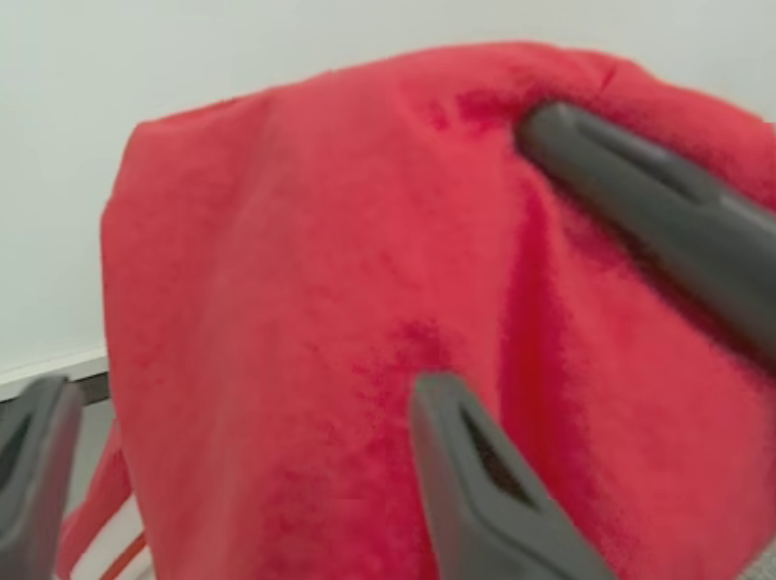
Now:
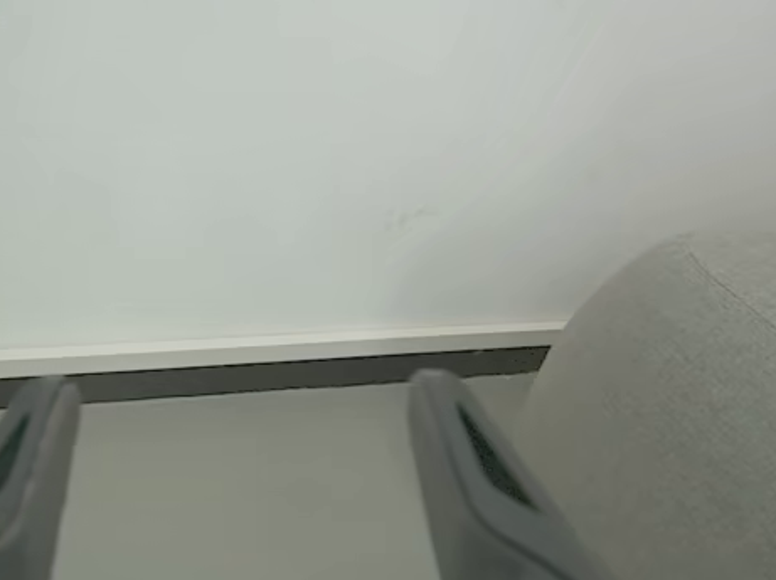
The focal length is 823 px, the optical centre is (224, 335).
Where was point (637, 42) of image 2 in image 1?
[289, 42]
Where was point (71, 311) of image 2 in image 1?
out of view
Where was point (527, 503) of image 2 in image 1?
on the gripper
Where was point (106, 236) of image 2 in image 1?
out of view
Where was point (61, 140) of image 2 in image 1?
out of view
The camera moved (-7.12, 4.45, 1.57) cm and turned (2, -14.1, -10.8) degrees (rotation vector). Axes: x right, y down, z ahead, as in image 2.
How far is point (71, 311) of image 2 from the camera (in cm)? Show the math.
Match in image 1: out of view, so can't triangulate
Estimated depth ~ 75.9 cm
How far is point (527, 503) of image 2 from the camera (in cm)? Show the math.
Match in image 1: it moves with the camera, so can't triangulate
Estimated depth ~ 8.5 cm
